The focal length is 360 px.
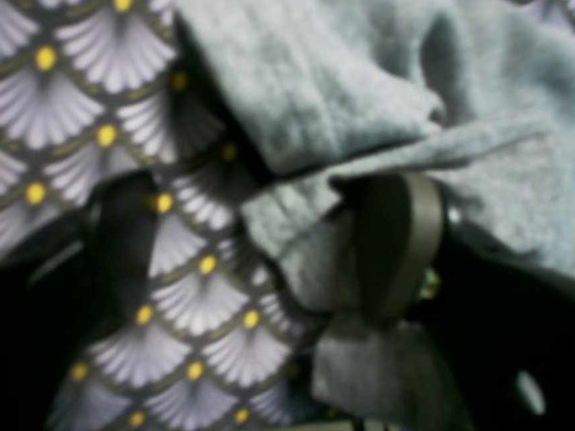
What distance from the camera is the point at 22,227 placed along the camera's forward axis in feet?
0.349

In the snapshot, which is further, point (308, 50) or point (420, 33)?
point (420, 33)

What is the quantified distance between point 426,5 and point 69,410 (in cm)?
18.2

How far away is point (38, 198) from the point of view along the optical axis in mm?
106

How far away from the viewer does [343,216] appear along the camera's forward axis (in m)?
0.110

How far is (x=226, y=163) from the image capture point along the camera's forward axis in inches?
4.77

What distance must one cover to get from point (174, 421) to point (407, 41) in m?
0.158

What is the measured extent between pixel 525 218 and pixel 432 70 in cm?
5.6

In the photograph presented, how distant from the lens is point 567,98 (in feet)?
0.438

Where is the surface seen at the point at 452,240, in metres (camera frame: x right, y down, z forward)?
(0.035, 0.005, 0.081)

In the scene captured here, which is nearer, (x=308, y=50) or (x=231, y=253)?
(x=308, y=50)

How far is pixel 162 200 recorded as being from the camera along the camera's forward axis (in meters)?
0.117

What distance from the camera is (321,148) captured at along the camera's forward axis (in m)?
0.100

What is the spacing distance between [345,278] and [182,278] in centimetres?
5.5

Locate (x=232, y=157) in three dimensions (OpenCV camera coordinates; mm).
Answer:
(-19, -20, 121)

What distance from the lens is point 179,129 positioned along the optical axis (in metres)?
0.115

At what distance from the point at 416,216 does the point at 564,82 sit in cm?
9.7

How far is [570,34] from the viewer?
0.146 metres

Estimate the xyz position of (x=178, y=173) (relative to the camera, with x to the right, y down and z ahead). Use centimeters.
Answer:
(-3.6, -1.4, 11.7)

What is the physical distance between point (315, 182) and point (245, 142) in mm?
32
